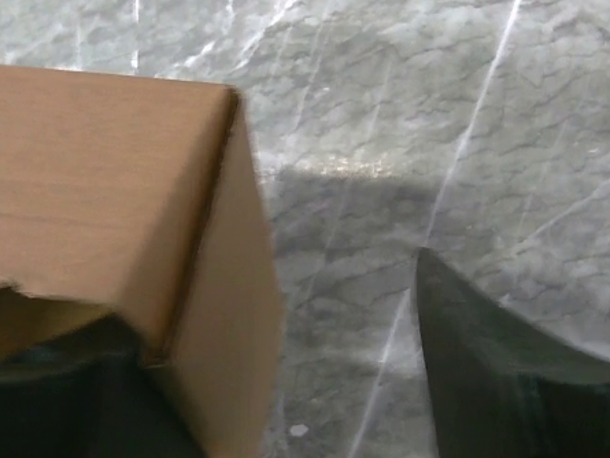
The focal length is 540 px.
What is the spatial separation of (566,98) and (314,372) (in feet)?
0.516

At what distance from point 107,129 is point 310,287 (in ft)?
0.496

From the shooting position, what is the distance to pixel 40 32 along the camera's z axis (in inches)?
11.63

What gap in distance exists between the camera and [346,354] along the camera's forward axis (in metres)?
0.238

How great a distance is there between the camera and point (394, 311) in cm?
23.0

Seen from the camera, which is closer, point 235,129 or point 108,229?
point 108,229

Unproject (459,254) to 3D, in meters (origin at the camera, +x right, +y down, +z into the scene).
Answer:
(0.064, 0.011, 0.221)

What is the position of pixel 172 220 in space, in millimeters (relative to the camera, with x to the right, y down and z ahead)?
(-23, -2, 95)

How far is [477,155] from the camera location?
0.218 metres

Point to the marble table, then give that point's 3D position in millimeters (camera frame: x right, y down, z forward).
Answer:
(554, 74), at (101, -62, 207)

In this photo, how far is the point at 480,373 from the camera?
0.080m

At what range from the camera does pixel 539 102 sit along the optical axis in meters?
0.209

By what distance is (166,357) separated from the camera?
0.313ft

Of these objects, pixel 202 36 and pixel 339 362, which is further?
pixel 202 36

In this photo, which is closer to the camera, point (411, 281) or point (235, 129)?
point (235, 129)

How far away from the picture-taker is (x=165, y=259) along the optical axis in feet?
0.311

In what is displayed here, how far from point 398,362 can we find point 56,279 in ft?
0.568

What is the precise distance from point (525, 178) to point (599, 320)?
6.2 centimetres
